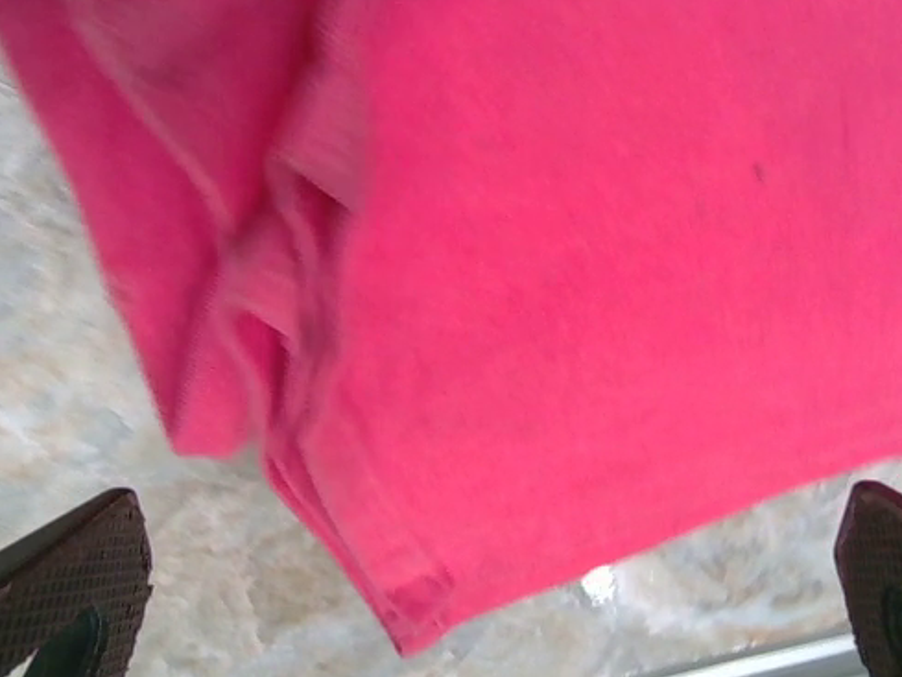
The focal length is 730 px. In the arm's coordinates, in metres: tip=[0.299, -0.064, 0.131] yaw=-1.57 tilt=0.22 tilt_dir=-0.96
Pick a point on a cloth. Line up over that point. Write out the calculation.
Cloth: at (587, 189)
Spot straight below the gripper: (416, 263)
Gap right in the picture ≈ 0.050 m
Gap up in the picture ≈ 0.017 m
Picture right, in the arm's axes = (cos(yaw), sin(yaw)) = (cos(-1.57), sin(-1.57)) = (0.001, -1.000)
Picture up, in the arm's axes = (-sin(yaw), cos(yaw)) = (1.000, 0.001)
Move = gap right · picture right + gap up · picture up = 0.050 · (0.001, -1.000) + 0.017 · (1.000, 0.001) = (0.017, -0.050) m
Target = tip + move = (0.299, -0.064) + (0.017, -0.050) = (0.316, -0.114) m
Length of the move = √(0.017² + (-0.050)²) = 0.053 m
Lined up before moving (within 0.02 m)? 0.053 ≥ 0.02, so no
